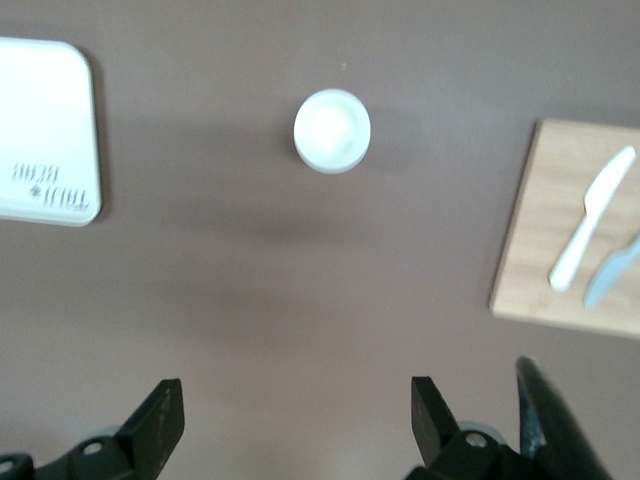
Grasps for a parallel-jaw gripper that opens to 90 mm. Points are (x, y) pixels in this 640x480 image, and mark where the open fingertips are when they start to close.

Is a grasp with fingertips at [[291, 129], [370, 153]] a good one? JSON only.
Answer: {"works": true}

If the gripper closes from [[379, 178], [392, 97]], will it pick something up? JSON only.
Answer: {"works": false, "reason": "misses"}

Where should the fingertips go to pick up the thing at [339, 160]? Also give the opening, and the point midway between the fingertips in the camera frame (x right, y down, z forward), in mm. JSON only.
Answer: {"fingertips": [[332, 175], [335, 90]], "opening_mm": 90, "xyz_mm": [12, -118, 424]}

